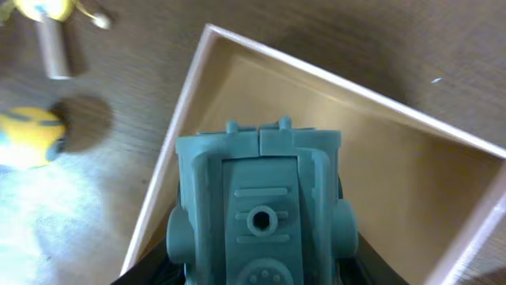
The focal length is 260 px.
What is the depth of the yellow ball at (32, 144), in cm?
24.2
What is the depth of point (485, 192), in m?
0.237
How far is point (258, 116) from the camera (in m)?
0.247
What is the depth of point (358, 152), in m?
0.240
